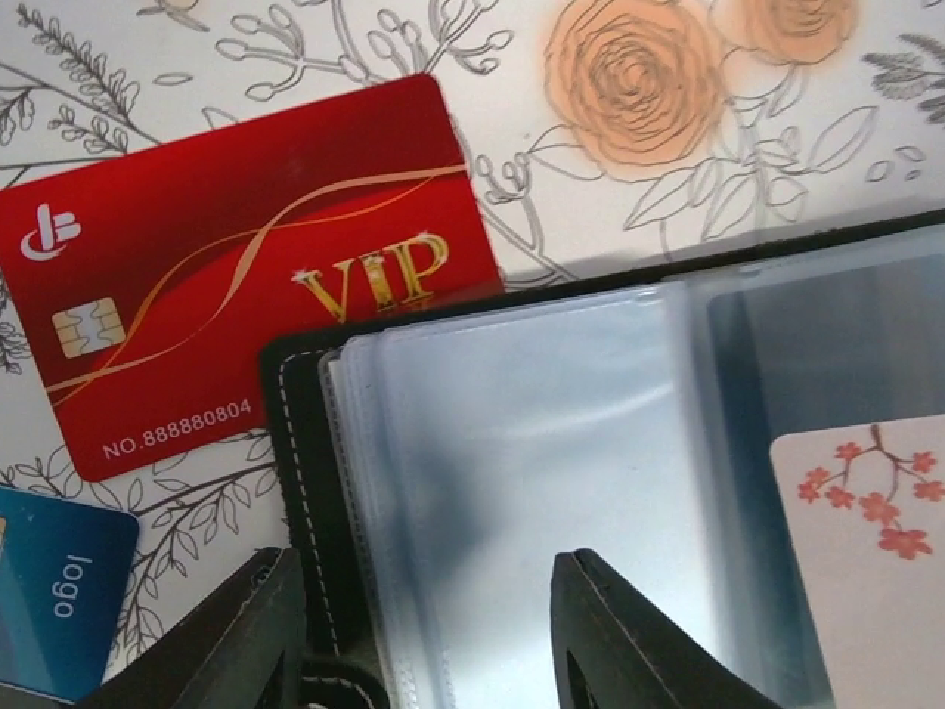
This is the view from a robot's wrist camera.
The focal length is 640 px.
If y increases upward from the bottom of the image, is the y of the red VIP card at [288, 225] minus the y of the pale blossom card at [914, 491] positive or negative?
positive
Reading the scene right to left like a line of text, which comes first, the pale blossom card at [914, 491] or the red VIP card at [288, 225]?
the pale blossom card
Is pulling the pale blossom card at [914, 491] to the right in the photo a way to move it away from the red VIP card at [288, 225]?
yes
